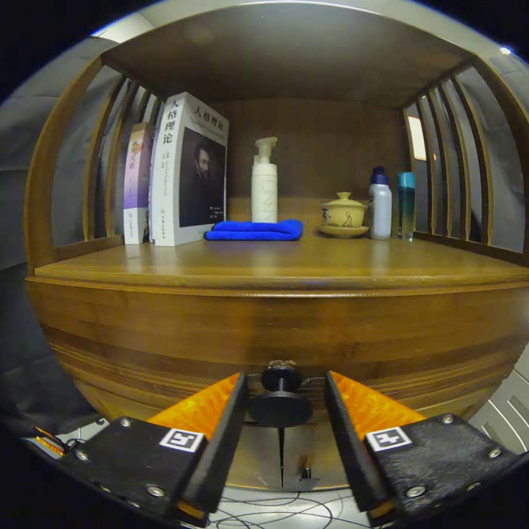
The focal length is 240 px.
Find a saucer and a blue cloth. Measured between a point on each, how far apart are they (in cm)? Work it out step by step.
Saucer: pixel (341, 232), depth ≈ 35.9 cm
Blue cloth: pixel (230, 230), depth ≈ 34.1 cm
Gap in the image plane ≈ 16.7 cm
Depth gap = 35.9 − 34.1 = 1.8 cm
Straight-line distance = √(gap in the image plane² + depth gap²) = √(16.7² + 1.8²) = 16.8 cm
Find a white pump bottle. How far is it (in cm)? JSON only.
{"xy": [263, 170], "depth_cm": 35.3}
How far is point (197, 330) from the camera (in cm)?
14.9
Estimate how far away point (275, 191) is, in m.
0.372
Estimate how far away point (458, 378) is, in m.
0.157
